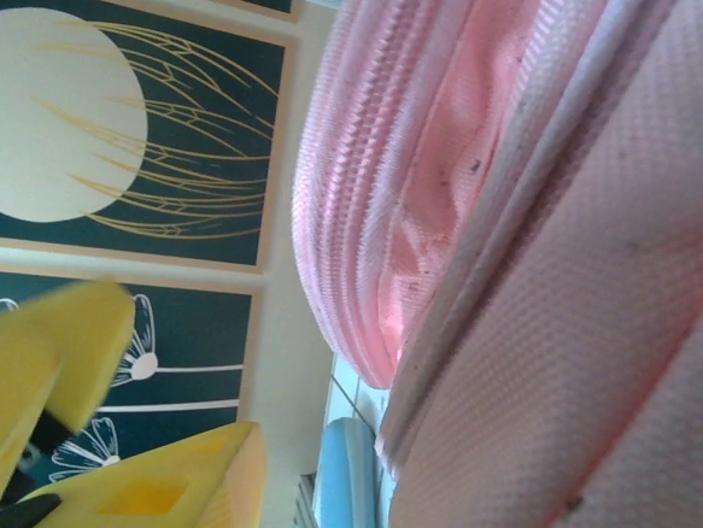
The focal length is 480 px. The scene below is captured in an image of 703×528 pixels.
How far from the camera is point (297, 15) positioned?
65.1 centimetres

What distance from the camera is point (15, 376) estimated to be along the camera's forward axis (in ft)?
0.39

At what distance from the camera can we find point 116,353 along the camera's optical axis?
0.619 ft

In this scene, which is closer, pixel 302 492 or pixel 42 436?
pixel 42 436

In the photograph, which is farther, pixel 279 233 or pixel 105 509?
pixel 279 233

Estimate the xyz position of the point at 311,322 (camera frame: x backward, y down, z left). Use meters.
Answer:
(-0.701, 0.086, 0.058)

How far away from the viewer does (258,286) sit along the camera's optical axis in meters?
0.68

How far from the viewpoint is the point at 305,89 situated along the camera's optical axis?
26.19 inches

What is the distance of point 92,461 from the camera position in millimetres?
649

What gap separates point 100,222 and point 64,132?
0.387ft

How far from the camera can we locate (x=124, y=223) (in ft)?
2.06

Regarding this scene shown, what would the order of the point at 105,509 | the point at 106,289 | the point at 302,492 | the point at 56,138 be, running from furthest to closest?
1. the point at 302,492
2. the point at 56,138
3. the point at 106,289
4. the point at 105,509

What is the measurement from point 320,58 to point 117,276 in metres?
0.41

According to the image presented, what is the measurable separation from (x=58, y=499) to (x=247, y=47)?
667mm

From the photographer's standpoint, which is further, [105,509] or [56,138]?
[56,138]

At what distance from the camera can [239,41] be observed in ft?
2.09

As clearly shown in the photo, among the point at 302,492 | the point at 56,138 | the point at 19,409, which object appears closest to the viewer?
the point at 19,409

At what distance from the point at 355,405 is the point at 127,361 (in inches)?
12.93

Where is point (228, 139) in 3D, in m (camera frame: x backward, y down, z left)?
(-0.647, -0.169, 0.166)

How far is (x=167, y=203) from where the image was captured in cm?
63.7

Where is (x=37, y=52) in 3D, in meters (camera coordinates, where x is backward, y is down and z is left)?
(-0.577, -0.255, 0.378)

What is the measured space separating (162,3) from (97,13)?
78 millimetres

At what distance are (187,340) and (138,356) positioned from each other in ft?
0.22
